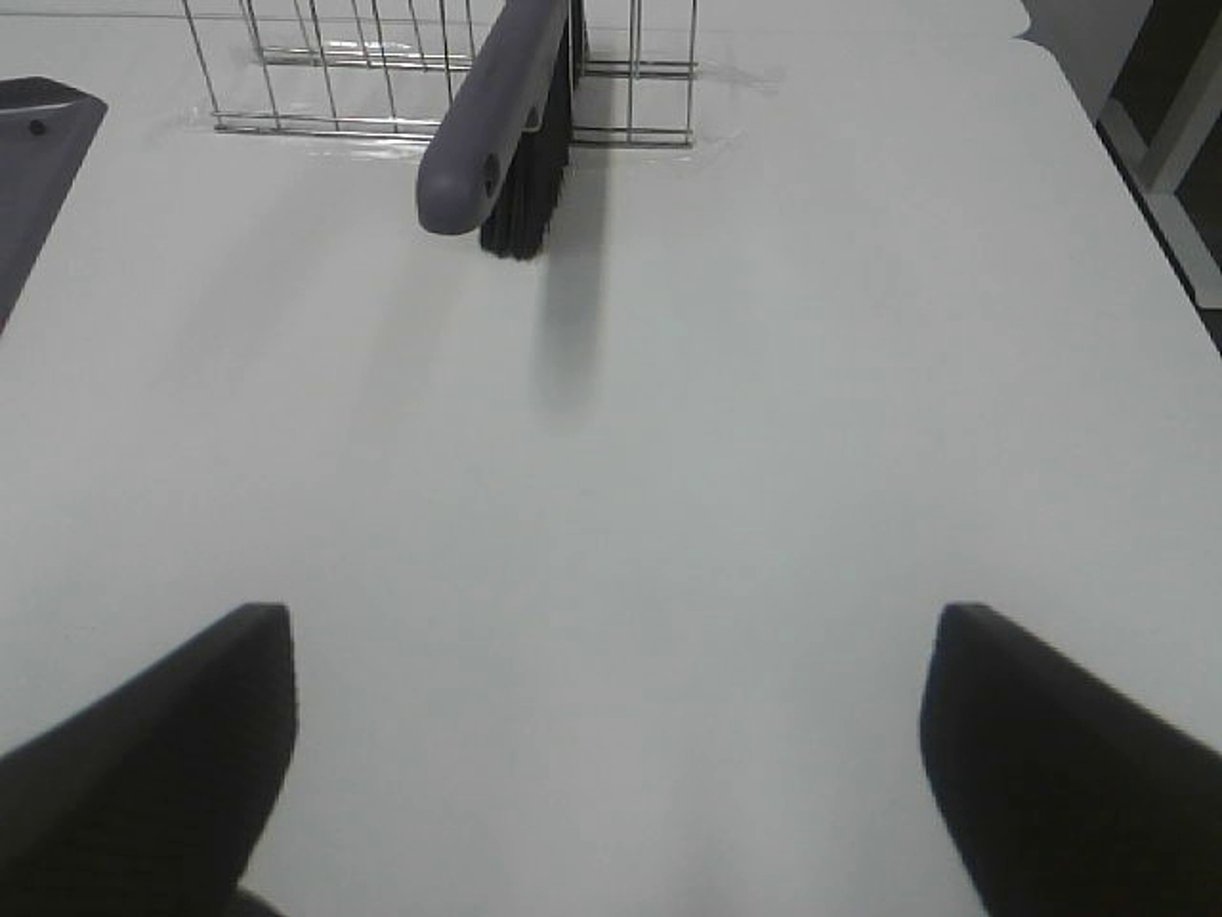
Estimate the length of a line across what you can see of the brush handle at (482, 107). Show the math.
Actual size ≈ 3.2 cm
Endpoints: (457, 94), (526, 130)
Apparent size = √((526 - 457)² + (130 - 94)²) = 78 px
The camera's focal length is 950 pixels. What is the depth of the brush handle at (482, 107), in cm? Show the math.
Depth = focal length · actual size / apparent size = 950 · 3.2 / 78 = 39.0 cm
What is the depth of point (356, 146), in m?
0.596
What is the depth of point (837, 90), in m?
0.649
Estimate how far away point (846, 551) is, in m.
0.410
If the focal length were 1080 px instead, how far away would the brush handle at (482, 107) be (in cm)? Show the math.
Depth = focal length · actual size / apparent size = 1080 · 3.2 / 78 = 44.3 cm
